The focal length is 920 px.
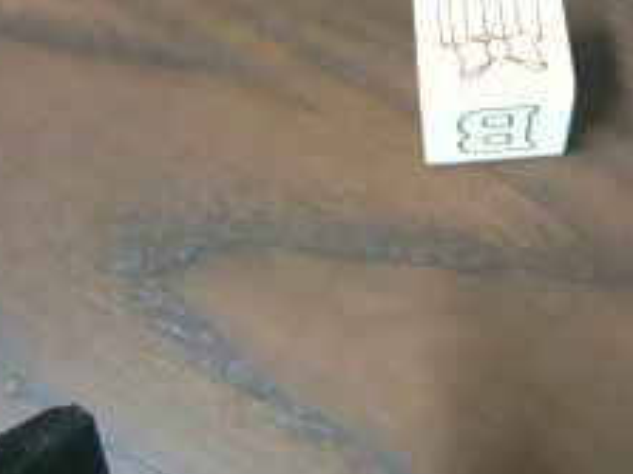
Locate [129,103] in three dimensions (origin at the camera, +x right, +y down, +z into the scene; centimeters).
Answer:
(-4.0, -3.0, 21.9)

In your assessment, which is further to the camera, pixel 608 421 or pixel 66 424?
pixel 608 421

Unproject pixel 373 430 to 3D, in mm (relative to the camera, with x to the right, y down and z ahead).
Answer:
(12, 37, 183)

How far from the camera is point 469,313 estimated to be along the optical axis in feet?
0.617

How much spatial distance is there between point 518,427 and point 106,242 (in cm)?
9.3

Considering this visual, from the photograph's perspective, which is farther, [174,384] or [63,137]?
[63,137]

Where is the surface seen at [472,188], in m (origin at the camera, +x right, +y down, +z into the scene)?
(0.034, -0.010, 0.198)

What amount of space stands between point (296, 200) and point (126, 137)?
0.041 metres

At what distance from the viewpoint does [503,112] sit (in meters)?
0.178

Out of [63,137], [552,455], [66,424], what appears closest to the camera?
[66,424]

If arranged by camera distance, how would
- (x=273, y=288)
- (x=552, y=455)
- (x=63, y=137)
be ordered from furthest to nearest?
(x=63, y=137) → (x=273, y=288) → (x=552, y=455)

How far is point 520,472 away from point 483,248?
46 mm

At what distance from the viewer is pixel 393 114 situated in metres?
0.208

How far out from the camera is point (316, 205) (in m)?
0.202

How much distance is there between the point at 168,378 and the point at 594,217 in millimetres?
91

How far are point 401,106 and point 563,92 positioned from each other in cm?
4.5

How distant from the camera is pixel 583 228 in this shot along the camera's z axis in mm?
191

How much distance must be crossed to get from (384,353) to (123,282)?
0.181 feet

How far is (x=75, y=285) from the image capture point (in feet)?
0.669

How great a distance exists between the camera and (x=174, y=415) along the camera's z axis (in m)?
0.191

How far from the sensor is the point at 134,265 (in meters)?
0.204

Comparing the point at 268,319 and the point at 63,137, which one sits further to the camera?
the point at 63,137

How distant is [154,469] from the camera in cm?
18.7
